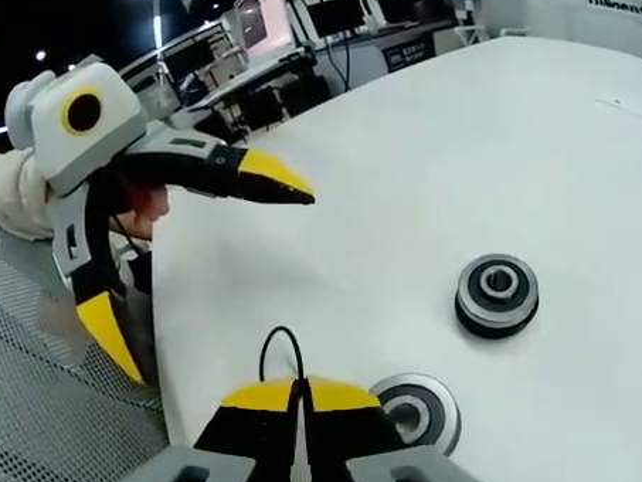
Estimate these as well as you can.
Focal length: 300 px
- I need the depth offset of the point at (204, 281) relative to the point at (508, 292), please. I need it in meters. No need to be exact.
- In this image, the point at (204, 281) is behind the point at (508, 292) by roughly 0.12 m.
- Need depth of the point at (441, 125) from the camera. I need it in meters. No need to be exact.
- The distance between the camera and the point at (441, 125) comes out to 0.31 m.
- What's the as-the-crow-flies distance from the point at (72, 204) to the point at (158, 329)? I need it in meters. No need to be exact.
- In the real scene, the point at (72, 204) and the point at (158, 329) are separated by 0.12 m, point to point.
